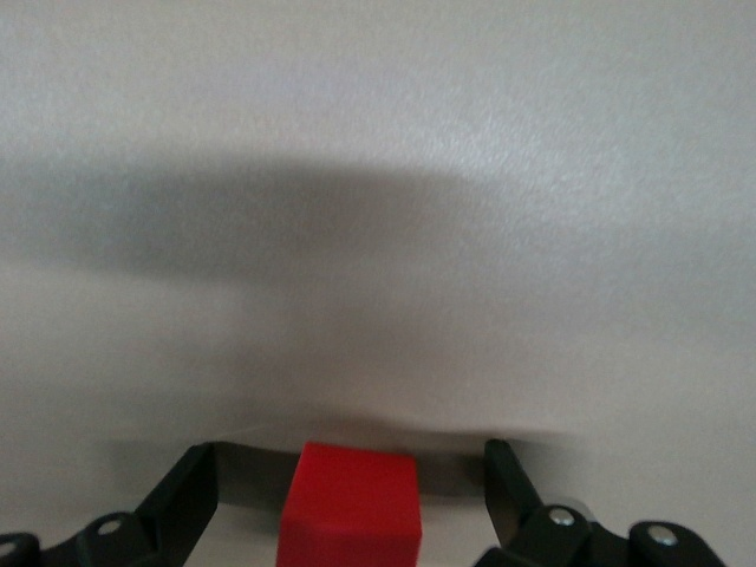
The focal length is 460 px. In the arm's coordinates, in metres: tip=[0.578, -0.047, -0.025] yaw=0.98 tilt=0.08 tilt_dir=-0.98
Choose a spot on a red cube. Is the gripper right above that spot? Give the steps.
Red cube: at (352, 502)
Going straight down, the gripper lands at: (350, 451)
Error right in the image ≈ 0.004 m
Error up in the image ≈ 0.012 m, after correcting for the viewing angle (in raw pixels, the point is below the landing spot)
Image right, in the arm's axes = (cos(yaw), sin(yaw)) = (cos(0.98), sin(0.98)) = (0.557, 0.830)
Image up, in the arm's axes = (-sin(yaw), cos(yaw)) = (-0.830, 0.557)
Move = error right × image right + error up × image up = 0.004 × (0.557, 0.830) + 0.012 × (-0.830, 0.557) = (-0.008, 0.010) m
New position = tip + move = (0.578, -0.047) + (-0.008, 0.010) = (0.570, -0.037) m
Distance to move = √((-0.008)² + 0.010²) = 0.013 m
Lined up (within 0.02 m)? 0.013 < 0.02, so yes
